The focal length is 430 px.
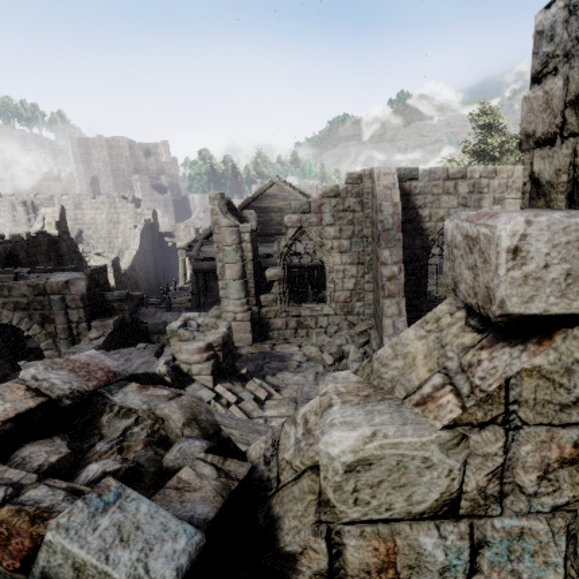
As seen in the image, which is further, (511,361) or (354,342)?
(354,342)

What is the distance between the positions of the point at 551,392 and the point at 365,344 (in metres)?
12.4

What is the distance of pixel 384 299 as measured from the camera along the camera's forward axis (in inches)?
496

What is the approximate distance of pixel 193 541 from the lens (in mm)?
1614

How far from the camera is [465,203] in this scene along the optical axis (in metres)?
15.1

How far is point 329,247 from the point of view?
52.0 feet

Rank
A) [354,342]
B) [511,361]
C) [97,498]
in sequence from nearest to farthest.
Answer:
[97,498], [511,361], [354,342]

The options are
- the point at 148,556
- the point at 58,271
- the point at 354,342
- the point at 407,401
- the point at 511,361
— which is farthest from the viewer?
the point at 58,271

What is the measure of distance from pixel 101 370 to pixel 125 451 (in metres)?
0.69

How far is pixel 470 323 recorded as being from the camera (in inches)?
83.9

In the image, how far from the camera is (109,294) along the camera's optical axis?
16.7 meters

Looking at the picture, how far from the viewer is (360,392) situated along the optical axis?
87.2 inches

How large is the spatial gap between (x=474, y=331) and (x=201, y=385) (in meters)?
9.64

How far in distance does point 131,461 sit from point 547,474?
195 cm

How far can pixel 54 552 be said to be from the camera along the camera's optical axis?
147cm

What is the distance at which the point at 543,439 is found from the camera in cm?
175

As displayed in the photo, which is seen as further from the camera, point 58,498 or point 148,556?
point 58,498

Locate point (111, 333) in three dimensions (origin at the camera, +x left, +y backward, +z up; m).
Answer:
(6.14, -15.91, -1.61)

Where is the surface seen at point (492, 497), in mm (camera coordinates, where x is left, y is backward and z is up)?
(-940, -1823, -965)

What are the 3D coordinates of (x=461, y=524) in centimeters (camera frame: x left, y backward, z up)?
(-81, -186, -111)

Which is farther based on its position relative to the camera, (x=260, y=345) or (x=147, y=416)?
(x=260, y=345)

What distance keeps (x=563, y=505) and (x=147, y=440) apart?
215 centimetres

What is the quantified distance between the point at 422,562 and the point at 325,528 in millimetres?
515
